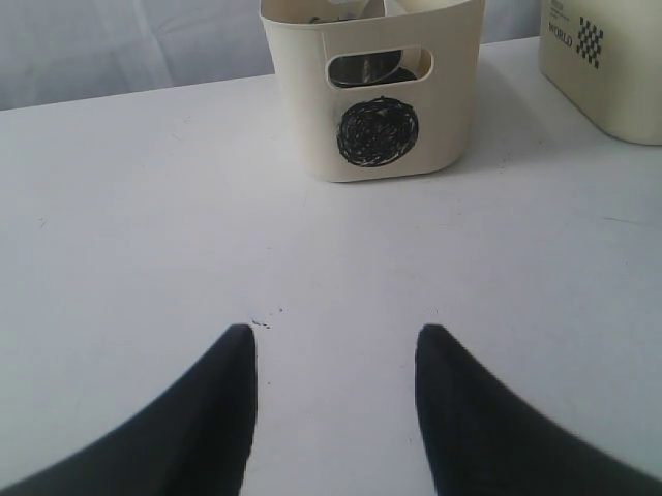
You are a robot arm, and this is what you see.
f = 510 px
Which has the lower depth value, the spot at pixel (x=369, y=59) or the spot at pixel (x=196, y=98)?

spot at pixel (x=369, y=59)

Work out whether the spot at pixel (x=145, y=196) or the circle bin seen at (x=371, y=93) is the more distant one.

spot at pixel (x=145, y=196)

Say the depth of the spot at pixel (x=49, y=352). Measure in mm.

331

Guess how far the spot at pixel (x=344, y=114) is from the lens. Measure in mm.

397

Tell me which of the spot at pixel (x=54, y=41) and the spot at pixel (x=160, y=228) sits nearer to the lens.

spot at pixel (x=160, y=228)

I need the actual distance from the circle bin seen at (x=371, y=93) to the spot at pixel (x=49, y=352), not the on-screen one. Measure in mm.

285

